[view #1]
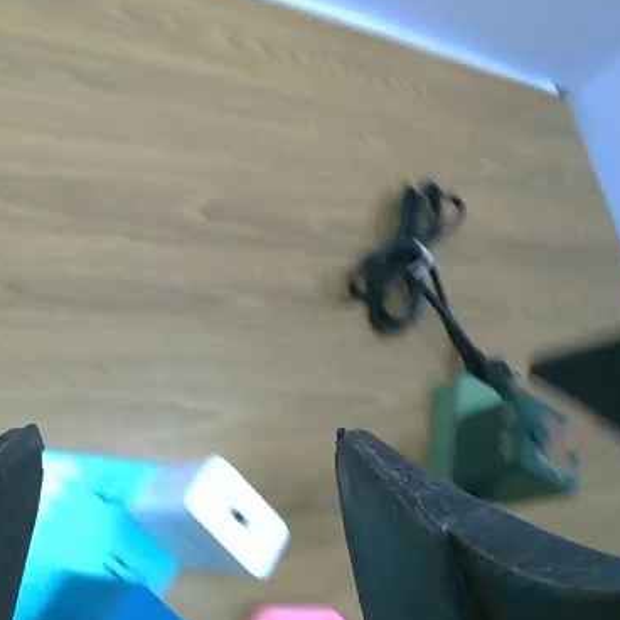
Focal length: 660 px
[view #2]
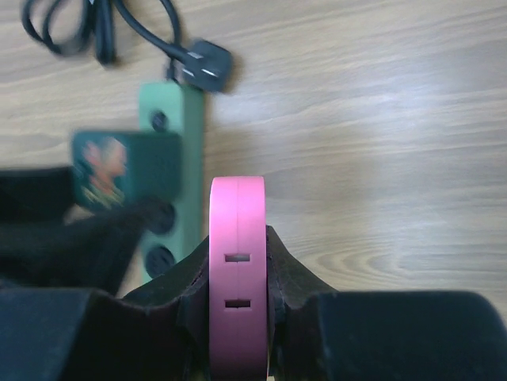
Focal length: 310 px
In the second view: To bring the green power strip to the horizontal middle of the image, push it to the right.
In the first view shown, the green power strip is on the right.
